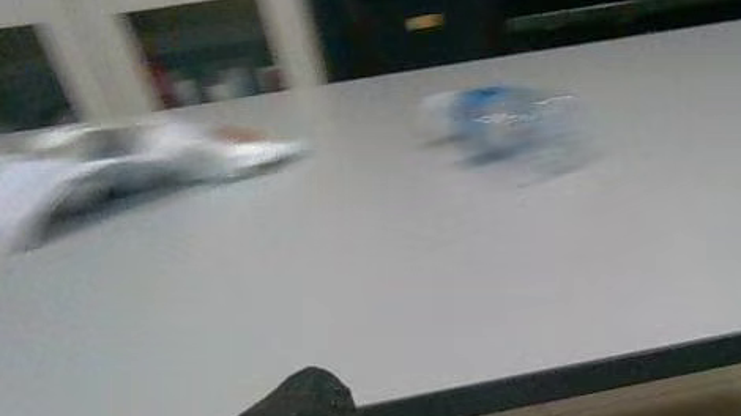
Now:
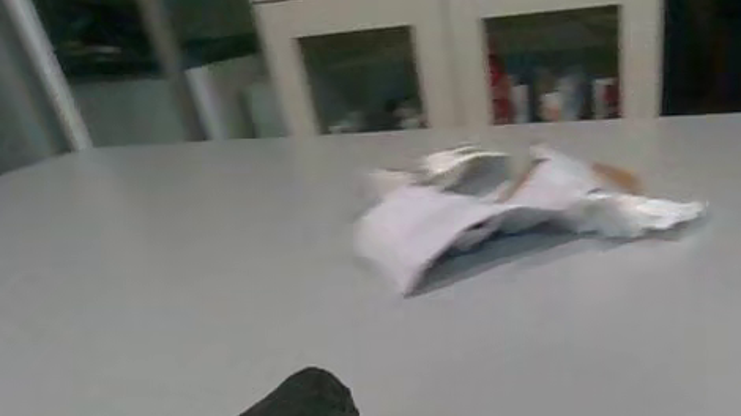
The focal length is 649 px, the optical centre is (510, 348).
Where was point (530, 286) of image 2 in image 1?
[149, 221]
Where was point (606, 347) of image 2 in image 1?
[203, 246]
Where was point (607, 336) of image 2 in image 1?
[207, 239]
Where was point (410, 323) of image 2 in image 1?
[34, 265]
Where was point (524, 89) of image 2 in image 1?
[189, 83]
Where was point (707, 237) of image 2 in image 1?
[304, 166]
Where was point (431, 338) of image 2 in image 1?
[53, 270]
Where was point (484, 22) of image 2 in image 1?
[122, 20]
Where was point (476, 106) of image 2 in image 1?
[134, 101]
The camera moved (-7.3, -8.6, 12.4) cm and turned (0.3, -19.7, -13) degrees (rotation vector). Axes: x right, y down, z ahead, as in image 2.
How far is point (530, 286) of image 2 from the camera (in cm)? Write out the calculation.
In image 1: (149, 221)
Lens distortion: small
With the camera's turn undone = (149, 221) rotated by (-0.3, 19.7, 13) degrees = (433, 192)
Parallax in x = 433 - 530 = -97 px
Pixels from centre = 433 - 510 = -77 px
Depth = (focal length * move right - pixels from centre * move ahead) / parallax = (649 * (-7.3) - (-77) * 12.4) / (-97) = (-4737.7 - (-954.8)) / (-97) = -3782.9 / (-97) = 39.0 cm
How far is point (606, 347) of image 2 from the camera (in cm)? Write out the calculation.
In image 1: (203, 246)
Lens distortion: small
With the camera's turn undone = (203, 246) rotated by (-0.3, 19.7, 13) degrees = (471, 221)
Parallax in x = 471 - 606 = -135 px
Pixels from centre = 471 - 510 = -39 px
Depth = (focal length * move right - pixels from centre * move ahead) / parallax = (649 * (-7.3) - (-39) * 12.4) / (-135) = (-4737.7 - (-483.6)) / (-135) = -4254.1 / (-135) = 31.5 cm
